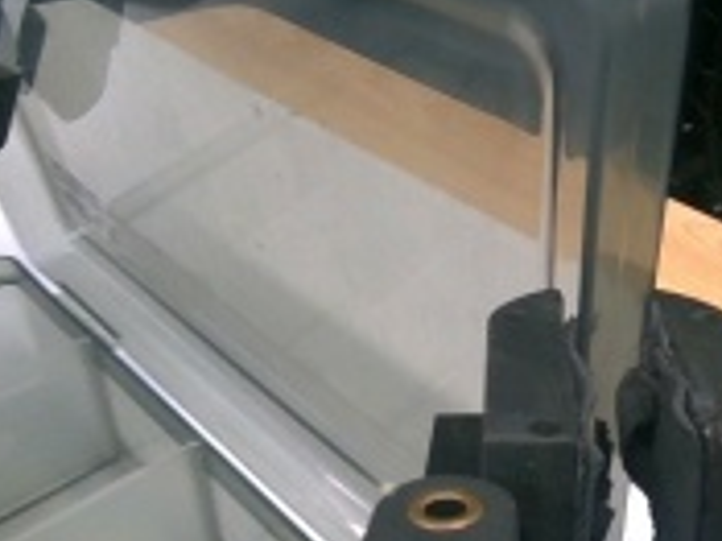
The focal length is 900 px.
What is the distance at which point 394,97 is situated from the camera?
0.407 feet

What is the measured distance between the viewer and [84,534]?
0.193 metres

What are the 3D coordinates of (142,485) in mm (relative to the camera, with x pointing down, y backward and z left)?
(45, -198, 45)

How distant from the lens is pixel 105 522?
0.195 meters

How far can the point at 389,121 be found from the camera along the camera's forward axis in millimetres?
129

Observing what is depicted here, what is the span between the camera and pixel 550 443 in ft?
0.239

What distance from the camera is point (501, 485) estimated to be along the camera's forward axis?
74 millimetres

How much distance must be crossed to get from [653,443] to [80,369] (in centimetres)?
17.6

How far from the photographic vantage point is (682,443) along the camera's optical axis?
7.7cm

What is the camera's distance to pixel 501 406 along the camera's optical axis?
7.9cm

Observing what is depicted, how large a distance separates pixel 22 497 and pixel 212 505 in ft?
0.193

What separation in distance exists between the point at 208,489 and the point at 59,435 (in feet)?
0.171

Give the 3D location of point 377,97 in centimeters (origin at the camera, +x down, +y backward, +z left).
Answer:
(-2.4, -12.8, -0.3)
